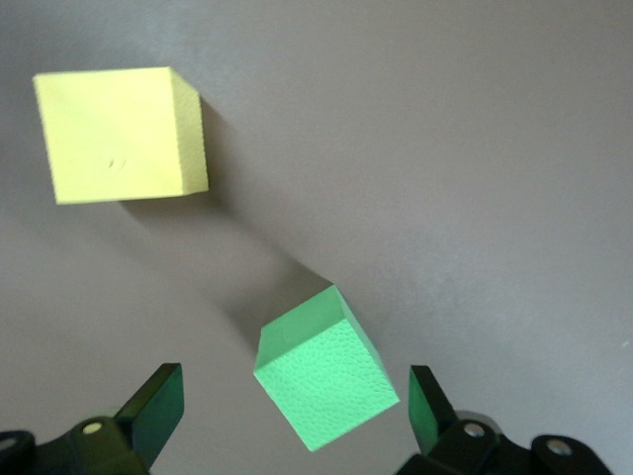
- How wide must the gripper open to fit around the yellow block at <124, 128>? (Unit: cm)
- 7.8 cm
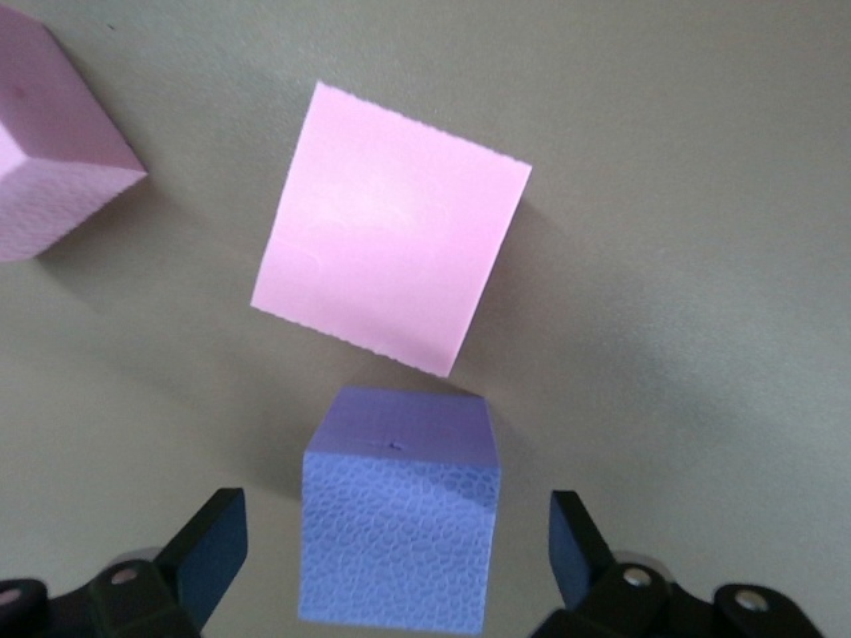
- How wide must the gripper open to fit around the pink block at <396, 206>? (Unit: cm)
- 6.0 cm
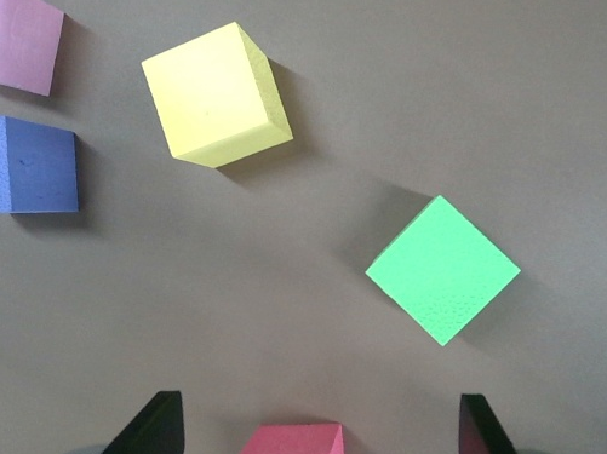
- How wide must the gripper open to fit around the green block at <441, 270>? (Unit: cm)
- 6.0 cm
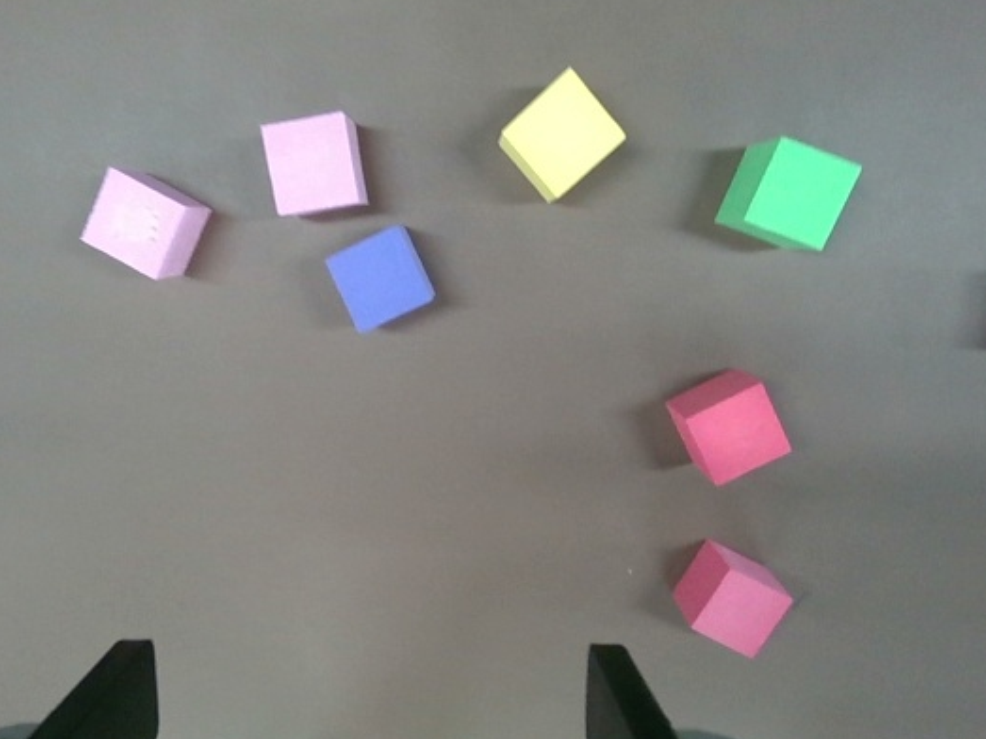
- How wide must the gripper open to fit around the green cube at <790, 189>? (Unit: cm)
- 7.9 cm
